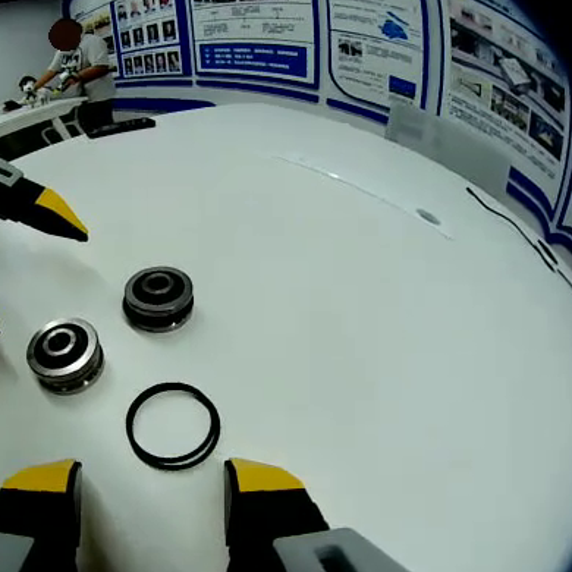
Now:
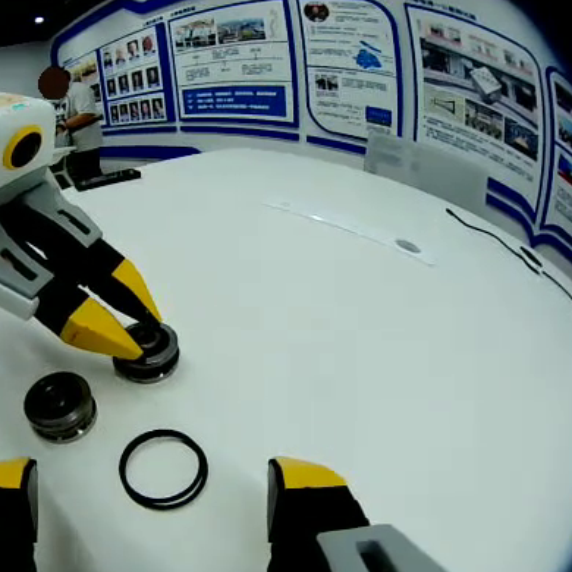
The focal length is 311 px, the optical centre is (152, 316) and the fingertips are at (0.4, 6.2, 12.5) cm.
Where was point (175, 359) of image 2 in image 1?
[189, 307]
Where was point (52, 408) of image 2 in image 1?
[55, 356]
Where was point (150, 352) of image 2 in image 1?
[162, 299]
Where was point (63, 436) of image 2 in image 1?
[68, 387]
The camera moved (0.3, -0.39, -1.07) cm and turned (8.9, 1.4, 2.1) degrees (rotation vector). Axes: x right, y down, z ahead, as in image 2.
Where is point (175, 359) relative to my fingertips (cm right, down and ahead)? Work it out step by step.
In image 1: (189, 307)
Lens distortion: small
Corrected for the turn = (189, 307) rotated by (-8.9, -1.4, -2.1) degrees = (182, 354)
Parallax in x = 182 - 175 = 7 px, too small to triangulate
Estimated depth ~ 19.7 cm
Right of the camera = (x - centre x) * depth / focal length = (175 - 152) * 19.7 / 311 = 1.5 cm
Down from the camera = (y - centre y) * depth / focal length = (359 - 316) * 19.7 / 311 = 2.7 cm
Offset = (right, down, depth) - fingertips = (1.5, 2.7, 19.7) - (0.4, 6.2, 12.5) = (1.1, -3.5, 7.2) cm
Would the fingertips close on that exact spot? no
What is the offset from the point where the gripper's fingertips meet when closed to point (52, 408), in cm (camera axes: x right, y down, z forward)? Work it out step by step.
In image 1: (55, 356)
Lens distortion: small
Corrected for the turn = (55, 356) rotated by (-8.9, -1.4, -2.1) degrees = (46, 411)
Parallax in x = 46 - 52 = -6 px, too small to triangulate
Estimated depth ~ 16.2 cm
Right of the camera ~ -5.6 cm
Down from the camera ~ 5.1 cm
Offset = (right, down, depth) - fingertips = (-5.6, 5.1, 16.2) - (0.4, 6.2, 12.5) = (-6.0, -1.1, 3.7) cm
Would the fingertips close on that exact spot? no
